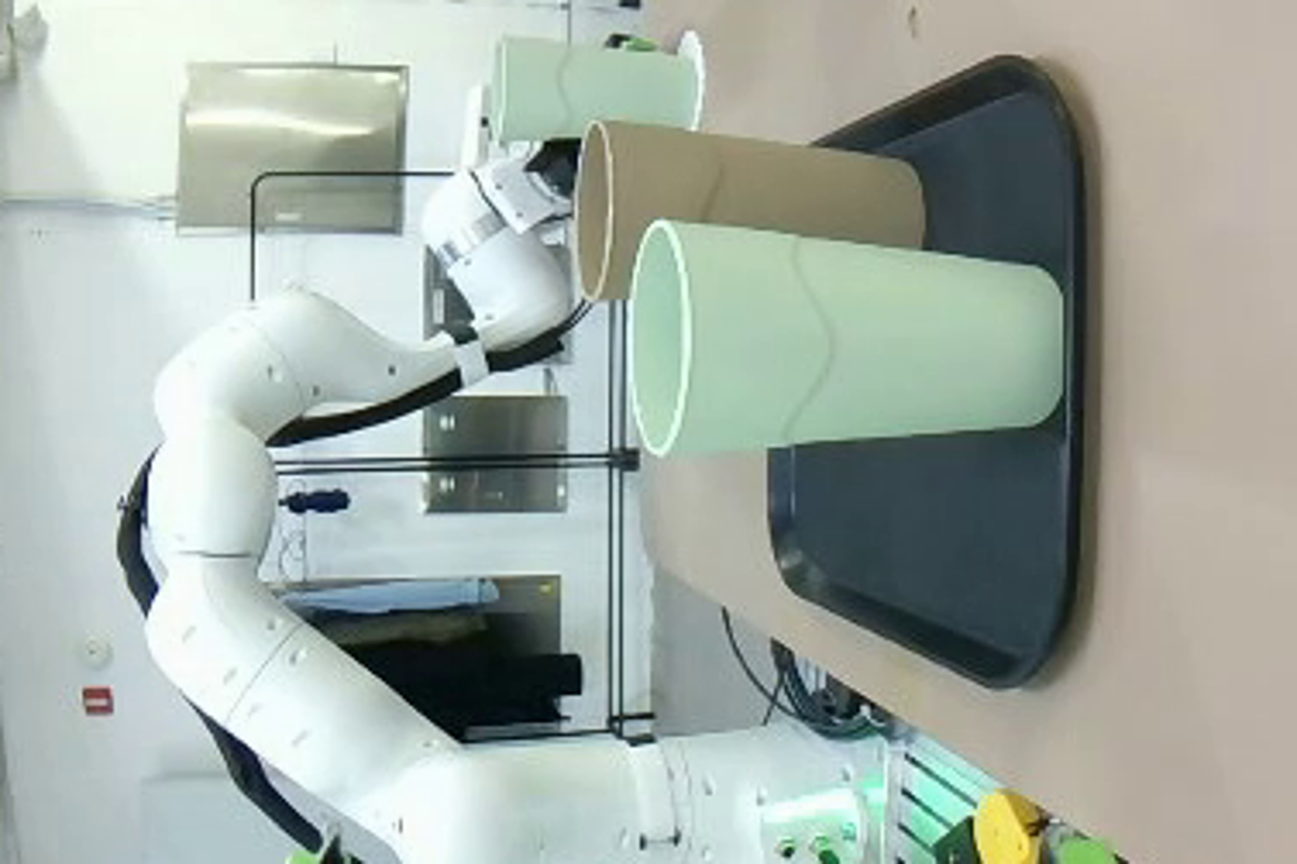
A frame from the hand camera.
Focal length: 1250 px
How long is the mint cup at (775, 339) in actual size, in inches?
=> That's around 6.7 inches.
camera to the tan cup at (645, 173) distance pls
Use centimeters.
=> Somewhere near 53.8 centimeters.
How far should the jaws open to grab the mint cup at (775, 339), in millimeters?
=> 72 millimeters, roughly.
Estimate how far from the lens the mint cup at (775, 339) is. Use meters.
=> Depth: 0.424 meters.
